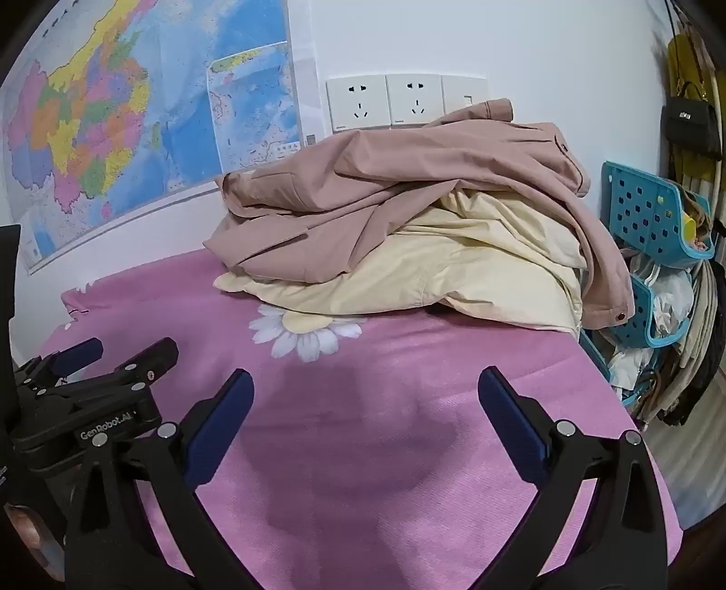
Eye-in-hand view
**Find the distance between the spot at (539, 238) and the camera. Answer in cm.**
24.3 centimeters

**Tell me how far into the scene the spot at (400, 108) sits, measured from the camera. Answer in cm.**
29.7 centimeters

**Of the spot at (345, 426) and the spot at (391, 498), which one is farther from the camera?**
the spot at (345, 426)

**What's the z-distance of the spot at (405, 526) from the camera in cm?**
11.4 centimeters

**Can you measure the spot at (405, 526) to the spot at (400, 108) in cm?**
41.0 centimeters

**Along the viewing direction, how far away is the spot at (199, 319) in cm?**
30.4 centimeters

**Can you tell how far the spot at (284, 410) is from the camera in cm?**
18.8 centimeters

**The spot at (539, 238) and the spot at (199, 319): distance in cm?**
39.9 centimeters

